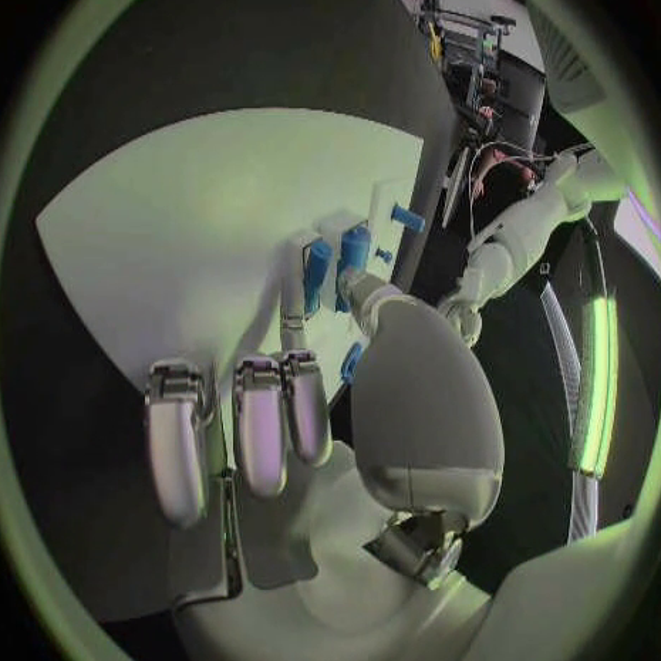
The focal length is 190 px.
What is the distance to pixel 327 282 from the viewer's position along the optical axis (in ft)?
0.525

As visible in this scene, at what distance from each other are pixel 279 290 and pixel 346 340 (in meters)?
0.191

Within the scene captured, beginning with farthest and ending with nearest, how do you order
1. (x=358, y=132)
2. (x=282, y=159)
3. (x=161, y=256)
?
1. (x=358, y=132)
2. (x=282, y=159)
3. (x=161, y=256)

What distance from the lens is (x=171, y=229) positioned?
0.201 ft

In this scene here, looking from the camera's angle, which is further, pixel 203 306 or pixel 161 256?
pixel 203 306

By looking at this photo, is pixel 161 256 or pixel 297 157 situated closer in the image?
pixel 161 256

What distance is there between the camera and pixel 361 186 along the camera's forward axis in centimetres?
16.1

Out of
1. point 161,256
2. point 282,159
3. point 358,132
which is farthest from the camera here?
point 358,132

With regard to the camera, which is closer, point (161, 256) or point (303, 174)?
point (161, 256)

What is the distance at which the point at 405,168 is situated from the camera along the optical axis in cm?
22.0

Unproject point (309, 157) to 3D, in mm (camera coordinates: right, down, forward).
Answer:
(-13, -88, 103)

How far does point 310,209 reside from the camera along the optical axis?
125 mm

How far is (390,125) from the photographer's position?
0.151 m

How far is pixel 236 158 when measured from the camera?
0.233 feet

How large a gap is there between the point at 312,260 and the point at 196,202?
0.074 metres

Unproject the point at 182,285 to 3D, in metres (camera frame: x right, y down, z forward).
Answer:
(-0.072, -0.018, 0.076)

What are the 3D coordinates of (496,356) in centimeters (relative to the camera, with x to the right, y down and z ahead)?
(127.7, 15.5, 114.3)

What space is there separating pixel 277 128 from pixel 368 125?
0.097 m

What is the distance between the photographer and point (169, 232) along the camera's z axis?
6.1 cm

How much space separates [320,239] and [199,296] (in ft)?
0.268

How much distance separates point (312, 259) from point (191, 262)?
7.2 cm

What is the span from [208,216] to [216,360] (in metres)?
0.072

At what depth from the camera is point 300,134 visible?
9.0 centimetres
